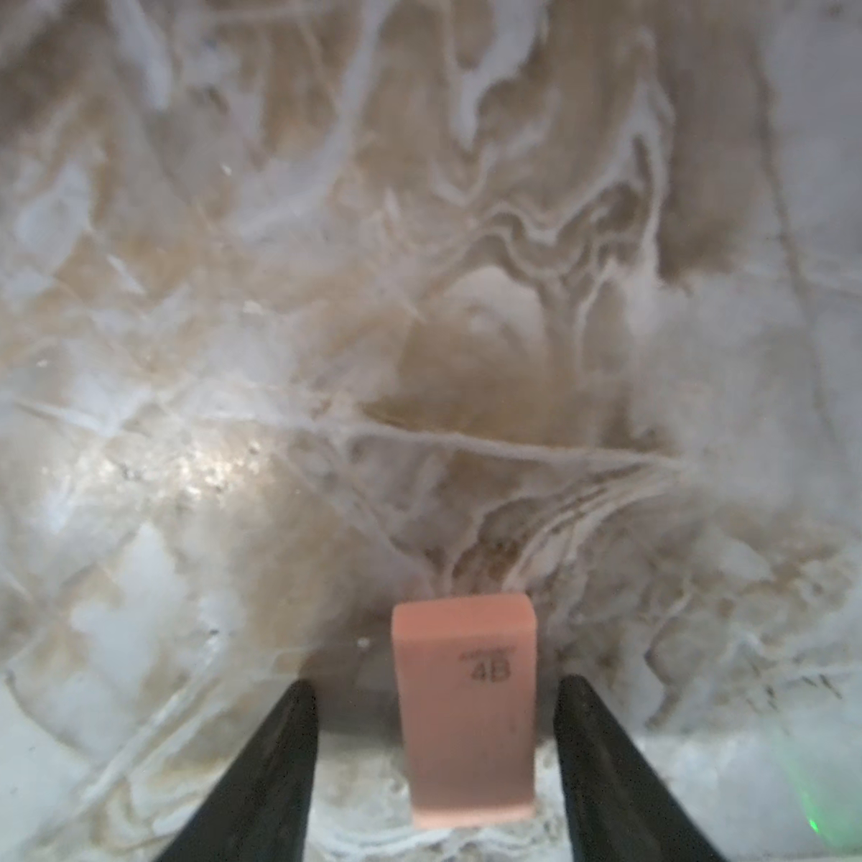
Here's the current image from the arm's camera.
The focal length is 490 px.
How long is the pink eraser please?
1.8 inches.
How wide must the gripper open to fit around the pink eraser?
1.0 inches.
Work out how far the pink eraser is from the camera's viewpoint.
3.3 inches.
